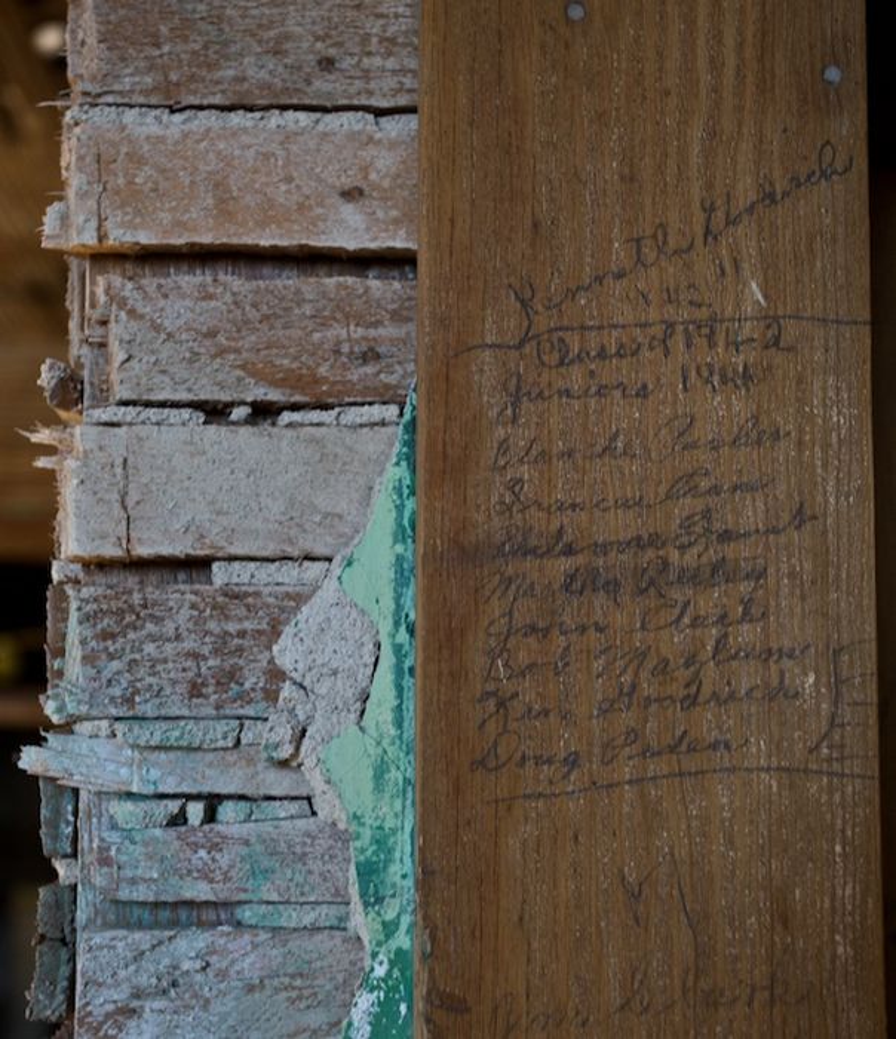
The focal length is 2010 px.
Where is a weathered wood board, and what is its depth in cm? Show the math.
Location: (238, 183)
Opposite edges: (66, 180), (416, 183)
Size in the image = sqrt((416 - 66)^2 + (183 - 180)^2) = 350 px
Physical size ≈ 10.2 cm
Distance from the camera = focal length * physical size / size in the image = 2010 * 10.2 / 350 = 58.6 cm
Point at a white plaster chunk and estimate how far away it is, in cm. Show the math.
Location: (322, 671)
Opposite edges: (303, 765), (340, 561)
Size in the image = sqrt((340 - 303)^2 + (765 - 561)^2) = 207 px
Physical size ≈ 5.9 cm
Distance from the camera = focal length * physical size / size in the image = 2010 * 5.9 / 207 = 57.3 cm
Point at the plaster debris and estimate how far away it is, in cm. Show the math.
Location: (180, 732)
Opposite edges: (98, 733), (239, 732)
Size in the image = sqrt((239 - 98)^2 + (733 - 732)^2) = 141 px
Physical size ≈ 4.0 cm
Distance from the camera = focal length * physical size / size in the image = 2010 * 4.0 / 141 = 57.0 cm
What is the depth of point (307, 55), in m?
0.59
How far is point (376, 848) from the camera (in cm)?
57.0
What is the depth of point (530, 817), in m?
0.55
